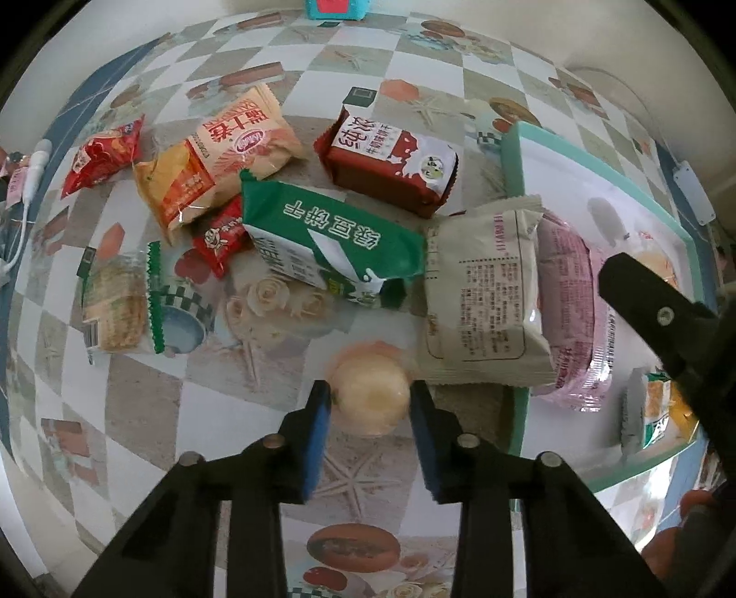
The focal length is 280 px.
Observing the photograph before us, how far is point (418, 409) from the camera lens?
0.10m

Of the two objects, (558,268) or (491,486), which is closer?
(491,486)

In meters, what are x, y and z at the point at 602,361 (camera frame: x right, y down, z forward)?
(0.110, 0.021, 0.097)

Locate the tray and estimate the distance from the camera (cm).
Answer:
(513, 152), 13.6 cm

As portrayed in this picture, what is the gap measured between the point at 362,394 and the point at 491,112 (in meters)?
0.21

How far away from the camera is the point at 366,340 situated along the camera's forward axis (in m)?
0.13

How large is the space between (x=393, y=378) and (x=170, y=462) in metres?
0.13

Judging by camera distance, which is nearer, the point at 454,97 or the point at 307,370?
the point at 307,370

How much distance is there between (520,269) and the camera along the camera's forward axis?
0.323 feet

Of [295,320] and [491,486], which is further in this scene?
[295,320]

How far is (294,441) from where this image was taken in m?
0.08

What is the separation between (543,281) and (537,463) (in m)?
0.08

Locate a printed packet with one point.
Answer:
[483,294]

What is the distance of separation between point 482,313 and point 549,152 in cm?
14.3

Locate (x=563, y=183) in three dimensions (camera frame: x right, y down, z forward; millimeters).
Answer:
(140, -94, 149)

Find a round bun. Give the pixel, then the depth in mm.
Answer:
(371, 399), 107 mm

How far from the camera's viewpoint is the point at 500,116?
0.16 meters

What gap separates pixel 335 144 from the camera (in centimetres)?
11.7

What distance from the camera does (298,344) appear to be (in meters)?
0.13

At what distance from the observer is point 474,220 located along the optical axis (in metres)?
0.11
